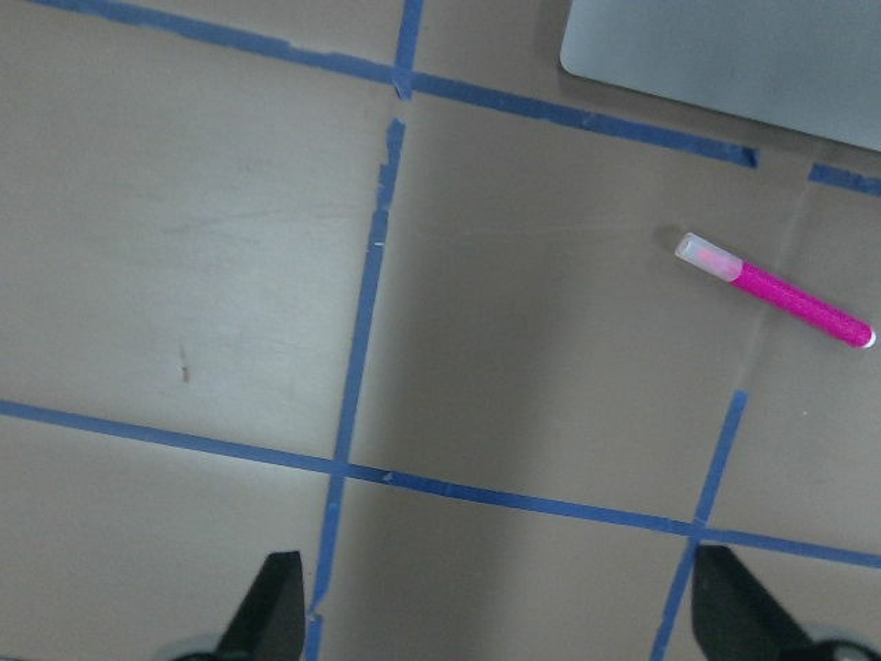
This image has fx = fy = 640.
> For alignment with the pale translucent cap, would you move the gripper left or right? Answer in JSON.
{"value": "right"}
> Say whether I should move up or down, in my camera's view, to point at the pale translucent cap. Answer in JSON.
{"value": "up"}
